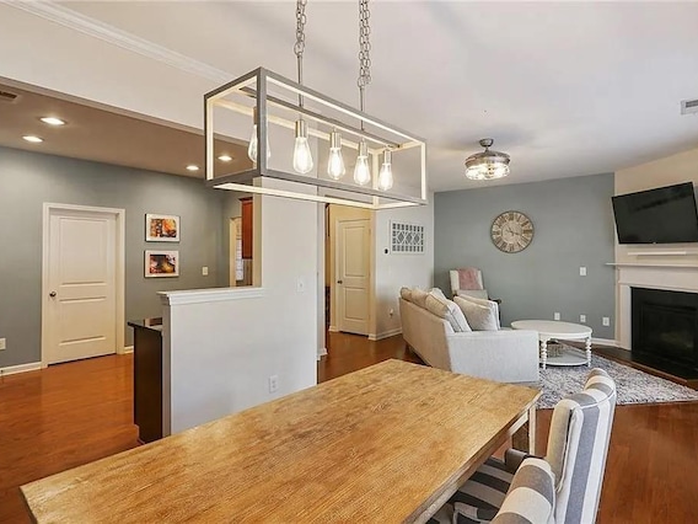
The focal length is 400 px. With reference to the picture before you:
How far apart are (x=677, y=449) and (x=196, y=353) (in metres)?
3.26

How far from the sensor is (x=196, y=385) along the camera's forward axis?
8.50ft

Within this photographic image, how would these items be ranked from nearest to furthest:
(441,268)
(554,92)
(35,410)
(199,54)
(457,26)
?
(457,26) → (199,54) → (554,92) → (35,410) → (441,268)

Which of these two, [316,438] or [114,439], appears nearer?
[316,438]

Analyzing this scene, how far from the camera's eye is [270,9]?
194cm

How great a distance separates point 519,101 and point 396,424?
2.74 meters

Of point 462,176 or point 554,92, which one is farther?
point 462,176

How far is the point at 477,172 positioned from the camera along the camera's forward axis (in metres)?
3.90

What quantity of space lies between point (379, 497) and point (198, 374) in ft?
6.45

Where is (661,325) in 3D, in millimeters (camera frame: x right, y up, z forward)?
(3934, -796, 4869)

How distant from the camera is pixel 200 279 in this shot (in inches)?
249

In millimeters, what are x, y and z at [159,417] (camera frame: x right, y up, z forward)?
(-1246, -1024, 2666)

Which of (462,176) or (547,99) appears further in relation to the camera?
(462,176)

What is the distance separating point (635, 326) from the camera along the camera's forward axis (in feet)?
17.2

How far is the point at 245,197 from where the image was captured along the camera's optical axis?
5.28 m

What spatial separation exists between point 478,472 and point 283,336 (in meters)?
1.97

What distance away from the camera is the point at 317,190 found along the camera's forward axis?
3045 millimetres

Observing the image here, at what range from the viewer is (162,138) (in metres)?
4.17

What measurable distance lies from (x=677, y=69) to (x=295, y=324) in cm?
319

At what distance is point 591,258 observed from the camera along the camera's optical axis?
19.2 feet

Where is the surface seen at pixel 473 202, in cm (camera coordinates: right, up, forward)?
(223, 106, 702)

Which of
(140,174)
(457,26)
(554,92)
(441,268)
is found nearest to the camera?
(457,26)

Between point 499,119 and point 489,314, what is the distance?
6.00 feet
